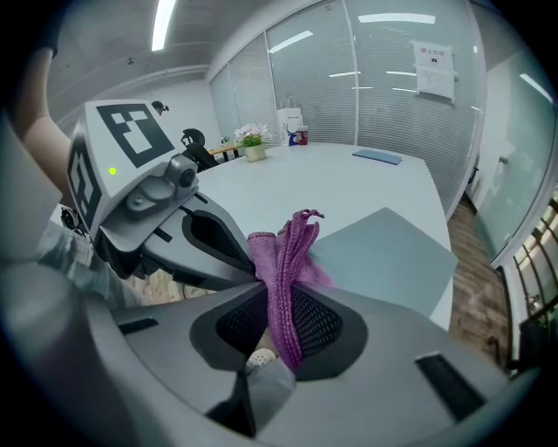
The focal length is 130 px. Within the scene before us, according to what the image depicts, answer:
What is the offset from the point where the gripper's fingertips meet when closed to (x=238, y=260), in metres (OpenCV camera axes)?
(-0.037, -0.011, 0.022)

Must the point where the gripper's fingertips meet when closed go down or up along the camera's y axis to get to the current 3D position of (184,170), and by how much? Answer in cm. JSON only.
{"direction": "up", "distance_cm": 9.5}

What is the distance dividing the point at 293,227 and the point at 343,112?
5.329 ft

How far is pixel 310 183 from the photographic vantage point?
341 millimetres

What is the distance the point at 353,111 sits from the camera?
1008mm

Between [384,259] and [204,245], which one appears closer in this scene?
[204,245]

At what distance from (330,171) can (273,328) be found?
1.411 feet

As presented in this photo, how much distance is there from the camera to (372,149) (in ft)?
2.153

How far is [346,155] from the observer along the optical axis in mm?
558

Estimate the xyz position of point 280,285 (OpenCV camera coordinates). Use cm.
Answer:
(-0.1, 5.2, 9.9)

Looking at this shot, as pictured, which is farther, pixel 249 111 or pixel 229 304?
pixel 249 111

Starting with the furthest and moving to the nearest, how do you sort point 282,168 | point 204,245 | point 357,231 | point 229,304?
1. point 282,168
2. point 357,231
3. point 204,245
4. point 229,304

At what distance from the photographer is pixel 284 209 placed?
0.260 m

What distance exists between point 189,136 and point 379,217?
129.0 cm

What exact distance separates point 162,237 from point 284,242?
0.319 ft

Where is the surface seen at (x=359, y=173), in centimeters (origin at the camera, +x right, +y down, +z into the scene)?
(24.9, -14.8, 37.1)

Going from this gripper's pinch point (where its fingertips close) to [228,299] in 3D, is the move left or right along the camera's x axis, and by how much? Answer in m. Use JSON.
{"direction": "left", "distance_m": 0.026}

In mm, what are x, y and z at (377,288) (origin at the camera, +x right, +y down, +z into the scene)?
(102, 72, 111)

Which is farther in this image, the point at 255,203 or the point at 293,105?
the point at 293,105

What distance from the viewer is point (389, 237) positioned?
0.158 m

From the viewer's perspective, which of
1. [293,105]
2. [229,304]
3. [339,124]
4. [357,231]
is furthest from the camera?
[293,105]

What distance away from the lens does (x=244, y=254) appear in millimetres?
130

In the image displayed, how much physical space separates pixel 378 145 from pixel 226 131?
3.223 meters

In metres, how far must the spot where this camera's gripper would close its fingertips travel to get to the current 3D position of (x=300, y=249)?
0.037

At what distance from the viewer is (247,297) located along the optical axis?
0.078m

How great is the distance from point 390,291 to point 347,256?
0.063m

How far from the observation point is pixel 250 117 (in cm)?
200.2
